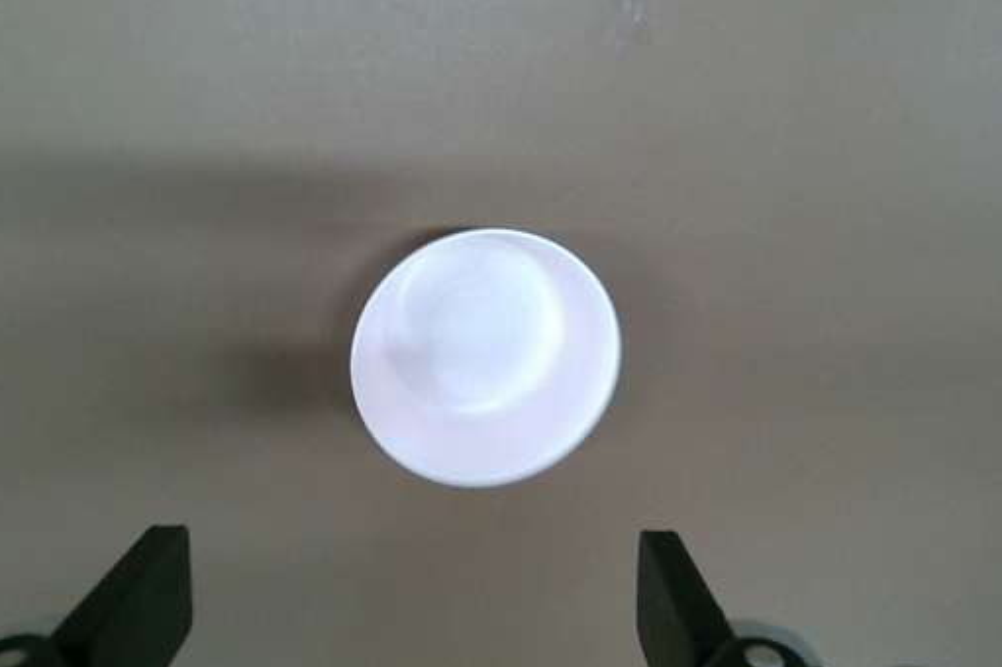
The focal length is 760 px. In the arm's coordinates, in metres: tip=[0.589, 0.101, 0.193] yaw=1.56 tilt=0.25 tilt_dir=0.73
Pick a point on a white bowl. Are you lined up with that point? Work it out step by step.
White bowl: pixel (487, 338)
Spot straight below the gripper: (366, 272)
Error right in the picture ≈ 0.058 m
Error up in the picture ≈ -0.037 m
Picture right, in the arm's axes = (cos(yaw), sin(yaw)) = (cos(1.56), sin(1.56)) = (0.011, 1.000)
Picture up, in the arm's axes = (-sin(yaw), cos(yaw)) = (-1.000, 0.011)
Move = error right · picture right + error up · picture up = 0.058 · (0.011, 1.000) + (-0.037) · (-1.000, 0.011) = (0.038, 0.058) m
New position = tip + move = (0.589, 0.101) + (0.038, 0.058) = (0.627, 0.159) m
Distance to move = √(0.038² + 0.058²) = 0.069 m
Lined up (within 0.02 m)? 0.069 ≥ 0.02, so no
